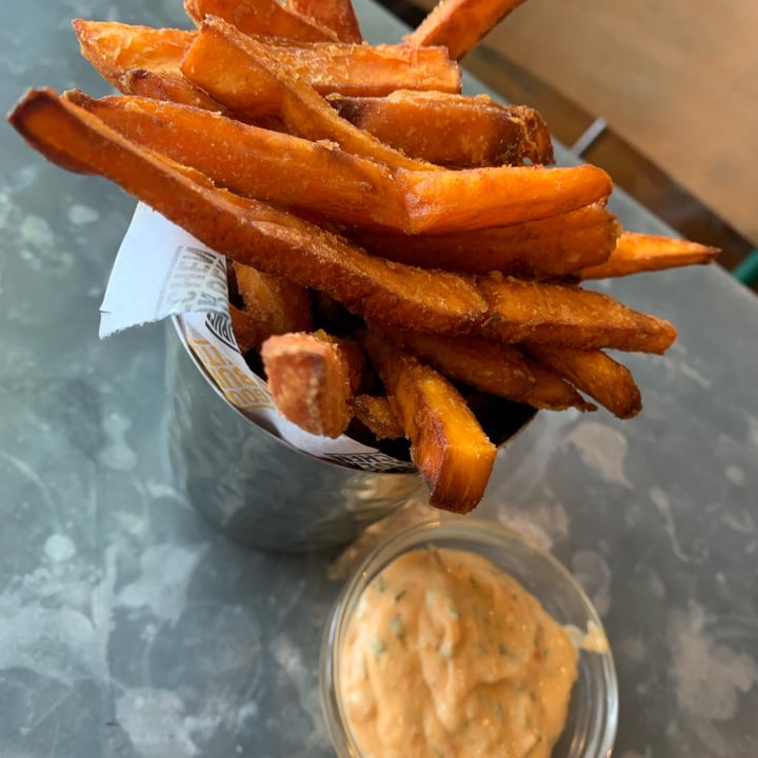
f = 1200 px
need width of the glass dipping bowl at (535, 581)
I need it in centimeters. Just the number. 7.1
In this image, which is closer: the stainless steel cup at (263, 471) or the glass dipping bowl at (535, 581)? stainless steel cup
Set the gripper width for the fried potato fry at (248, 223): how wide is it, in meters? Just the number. 0.011
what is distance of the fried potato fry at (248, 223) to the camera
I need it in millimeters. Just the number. 210
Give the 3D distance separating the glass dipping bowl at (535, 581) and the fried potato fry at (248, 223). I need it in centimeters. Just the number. 15.2
